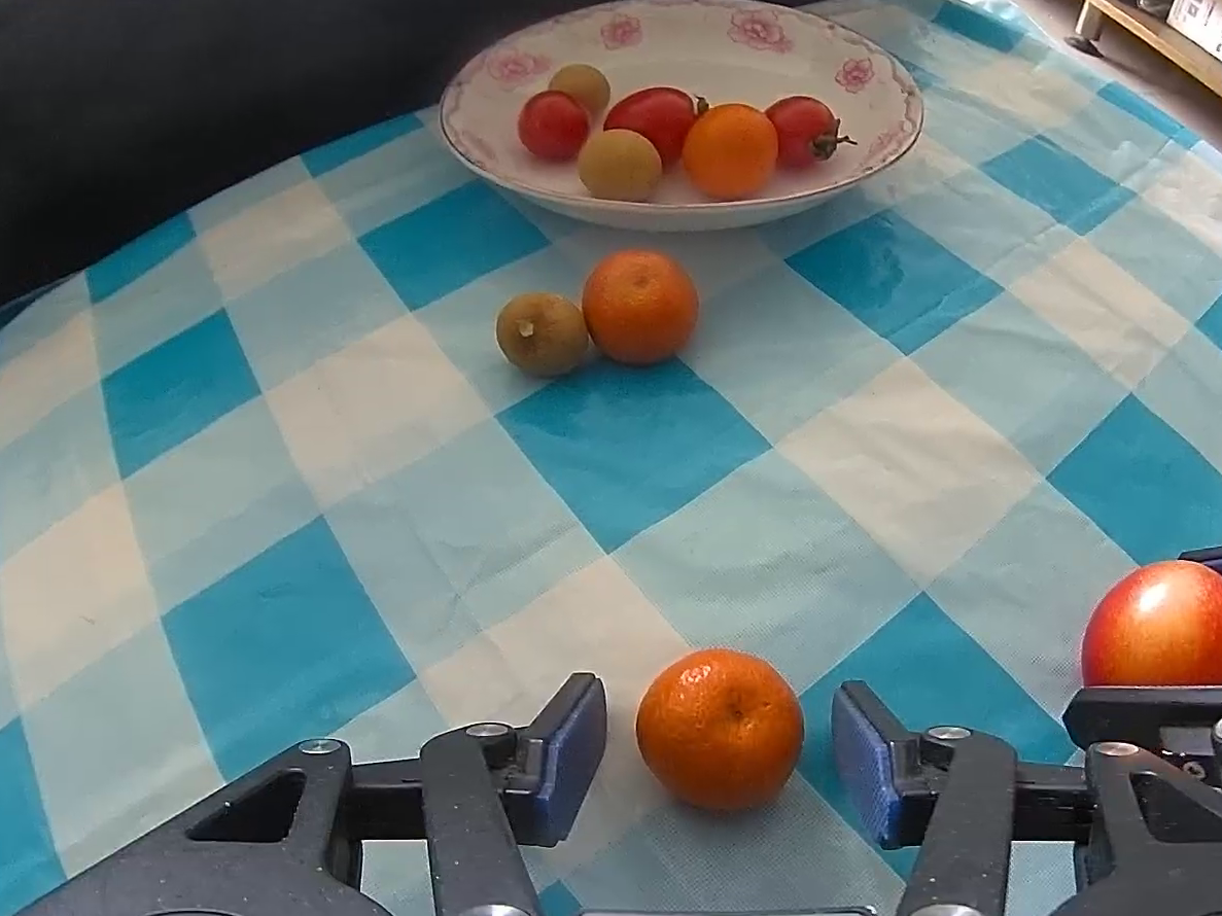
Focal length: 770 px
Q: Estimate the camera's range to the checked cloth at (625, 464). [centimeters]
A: 20.4 centimeters.
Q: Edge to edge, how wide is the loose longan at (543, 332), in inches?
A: 1.0 inches.
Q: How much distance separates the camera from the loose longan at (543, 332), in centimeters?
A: 20.2 centimeters.
